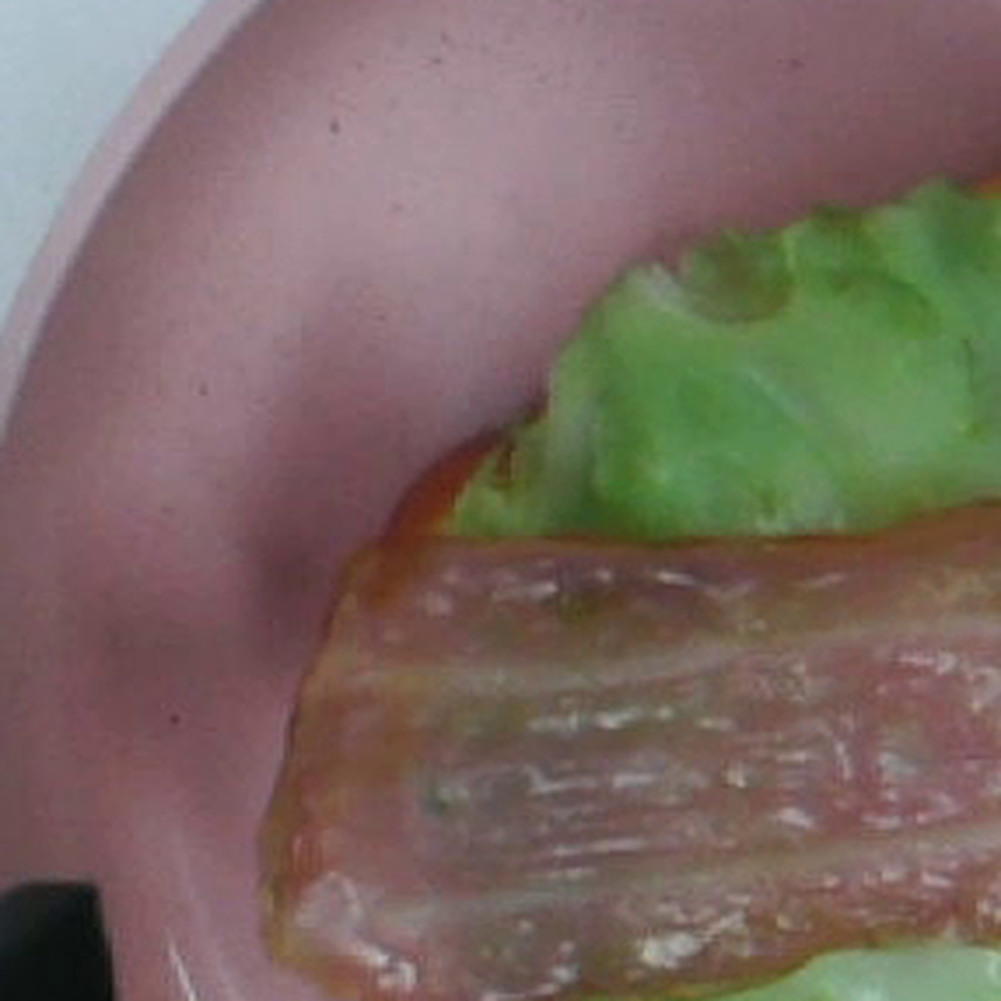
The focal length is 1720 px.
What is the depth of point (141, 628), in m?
0.18
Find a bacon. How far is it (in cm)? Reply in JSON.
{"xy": [593, 775], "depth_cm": 15.1}
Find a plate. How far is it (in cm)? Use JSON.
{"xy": [607, 22], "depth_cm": 17.6}
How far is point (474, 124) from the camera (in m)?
0.18
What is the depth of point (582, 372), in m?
0.16
